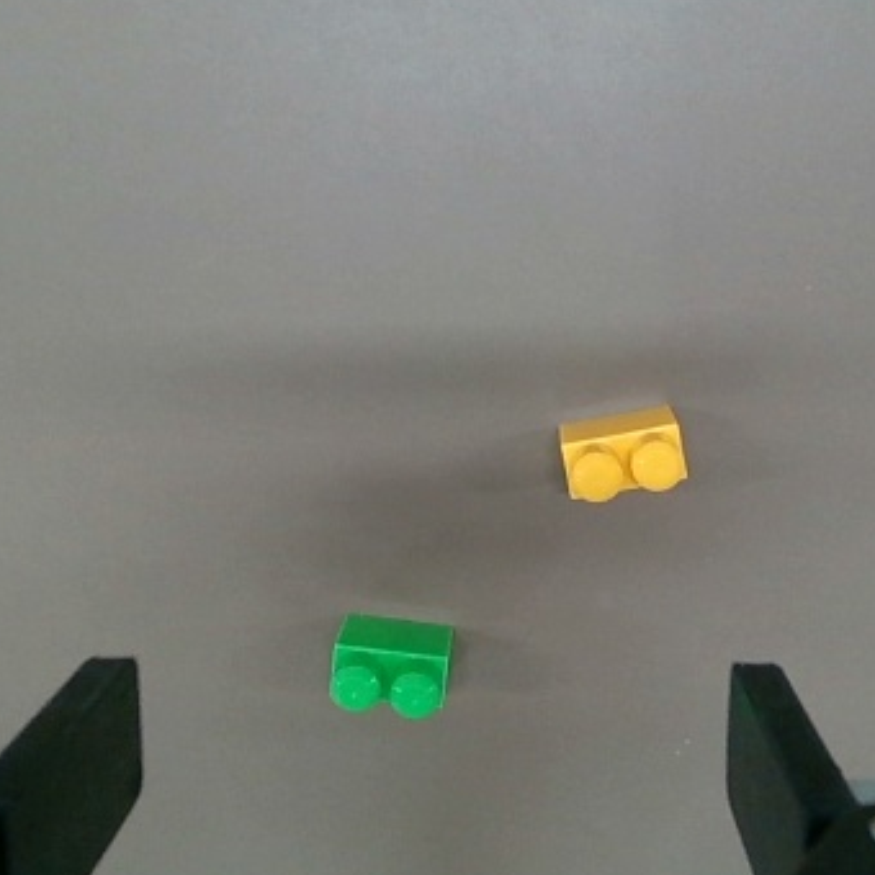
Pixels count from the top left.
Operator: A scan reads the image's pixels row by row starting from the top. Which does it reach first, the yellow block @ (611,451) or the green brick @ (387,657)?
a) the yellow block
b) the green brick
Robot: a
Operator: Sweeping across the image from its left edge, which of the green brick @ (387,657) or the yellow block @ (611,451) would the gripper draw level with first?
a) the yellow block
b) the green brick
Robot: b
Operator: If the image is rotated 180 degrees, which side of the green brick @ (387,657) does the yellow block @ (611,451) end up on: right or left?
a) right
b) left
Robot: b
